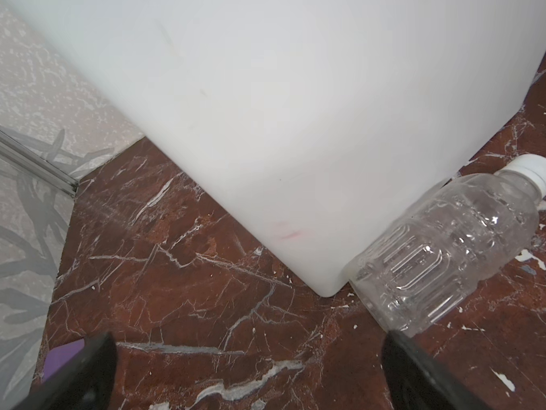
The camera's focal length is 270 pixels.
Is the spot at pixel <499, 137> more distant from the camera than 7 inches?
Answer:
Yes.
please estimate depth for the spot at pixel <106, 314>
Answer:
About 14.2 inches from the camera.
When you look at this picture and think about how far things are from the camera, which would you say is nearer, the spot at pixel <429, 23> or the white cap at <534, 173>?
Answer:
The nearer one is the spot at pixel <429, 23>.
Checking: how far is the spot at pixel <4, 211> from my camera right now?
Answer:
Its depth is about 18.6 inches.
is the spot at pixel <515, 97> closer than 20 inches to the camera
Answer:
Yes.
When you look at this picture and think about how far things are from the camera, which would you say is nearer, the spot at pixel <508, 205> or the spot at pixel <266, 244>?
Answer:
The spot at pixel <266, 244> is closer to the camera.
